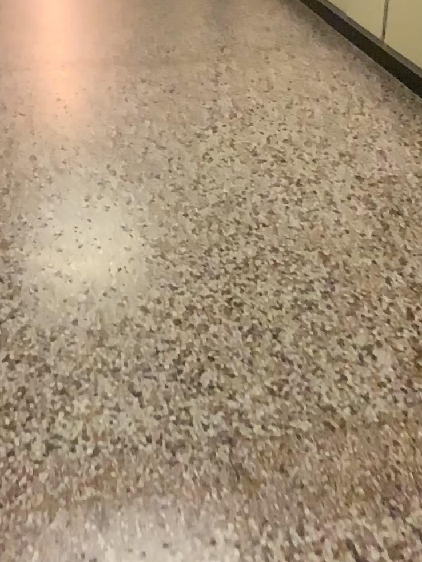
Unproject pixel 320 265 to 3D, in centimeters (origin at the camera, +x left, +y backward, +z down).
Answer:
(-34, -280, -5)

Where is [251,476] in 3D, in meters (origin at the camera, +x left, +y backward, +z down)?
(-0.09, -1.97, 0.42)

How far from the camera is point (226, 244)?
2926 millimetres

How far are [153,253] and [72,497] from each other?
1.11 meters

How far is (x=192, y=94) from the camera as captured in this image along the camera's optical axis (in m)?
4.28

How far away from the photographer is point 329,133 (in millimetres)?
3837

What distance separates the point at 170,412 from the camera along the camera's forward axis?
216 cm

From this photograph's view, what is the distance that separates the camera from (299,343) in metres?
2.42

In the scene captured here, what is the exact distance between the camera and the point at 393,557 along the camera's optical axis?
5.80 ft

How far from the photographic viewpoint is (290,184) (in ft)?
11.0

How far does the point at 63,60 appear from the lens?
474 centimetres

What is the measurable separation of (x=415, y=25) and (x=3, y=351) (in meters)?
2.61

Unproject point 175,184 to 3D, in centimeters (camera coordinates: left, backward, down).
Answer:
(13, -335, -35)

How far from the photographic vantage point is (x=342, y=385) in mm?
2257
